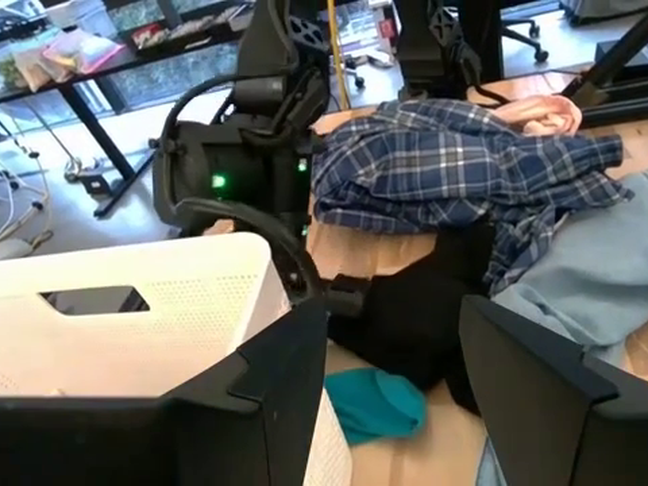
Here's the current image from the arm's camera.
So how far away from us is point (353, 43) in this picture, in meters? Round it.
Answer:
roughly 3.30 m
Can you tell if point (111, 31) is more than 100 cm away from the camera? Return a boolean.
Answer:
true
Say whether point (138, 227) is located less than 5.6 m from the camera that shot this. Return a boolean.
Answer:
true
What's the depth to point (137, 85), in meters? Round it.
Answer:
roughly 3.53 m
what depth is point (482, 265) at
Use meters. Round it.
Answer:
roughly 0.40 m
